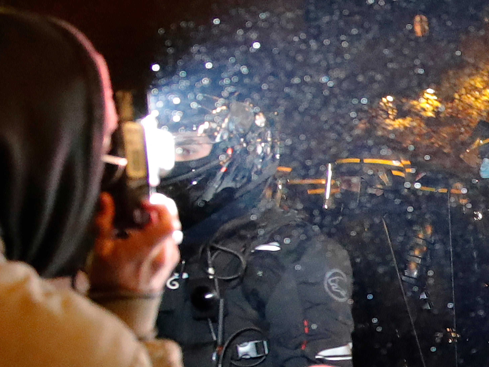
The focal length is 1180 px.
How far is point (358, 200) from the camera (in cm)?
395.3
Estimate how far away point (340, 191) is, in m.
3.932
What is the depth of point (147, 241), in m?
2.141
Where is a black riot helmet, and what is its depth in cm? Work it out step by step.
Pixel: (215, 153)
Edge pixels: (205, 96), (225, 206)
Apparent size = sqrt((225 - 205)^2 + (206 - 96)^2) = 112 px
Physical size: about 29.4 cm
Depth = focal length * physical size / apparent size = 1180 * 29.4 / 112 = 309.8 cm
